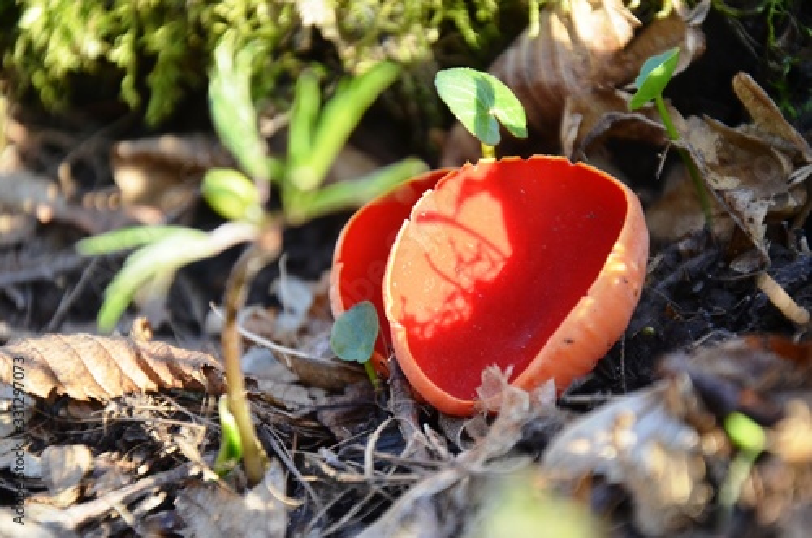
In this image, the depth of the small green leaf @ x=237, y=106 is roughly nineteen centimetres.
Of the sunlit leaf @ x=164, y=265 and the green plant stem @ x=233, y=347, the shallower in depth is the sunlit leaf.
The distance from the sunlit leaf @ x=164, y=265 to the green plant stem @ x=233, y=347 is three centimetres.
Compared with the spot at pixel x=601, y=442, the spot at pixel x=551, y=91 is farther from the lens by ten centimetres.
Along the camera's viewing axis, the spot at pixel x=793, y=447 is nineteen centimetres out.
The picture puts the spot at pixel x=80, y=428 at a depth of twenty-six centimetres.
